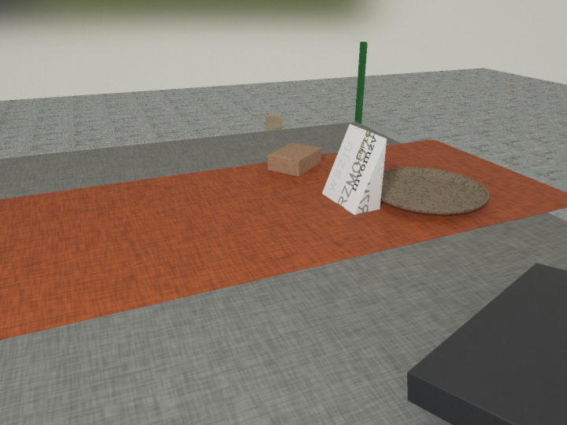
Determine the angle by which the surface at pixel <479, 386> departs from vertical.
82 degrees

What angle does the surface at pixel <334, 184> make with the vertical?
23 degrees

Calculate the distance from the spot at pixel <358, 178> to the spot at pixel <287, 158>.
12.1 centimetres

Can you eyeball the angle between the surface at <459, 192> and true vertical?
90 degrees

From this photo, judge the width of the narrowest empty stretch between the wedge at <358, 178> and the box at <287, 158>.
5.7 centimetres

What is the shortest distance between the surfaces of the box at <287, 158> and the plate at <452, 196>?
8.5 centimetres

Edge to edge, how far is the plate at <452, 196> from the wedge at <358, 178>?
0.5 centimetres

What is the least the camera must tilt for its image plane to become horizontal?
65 degrees

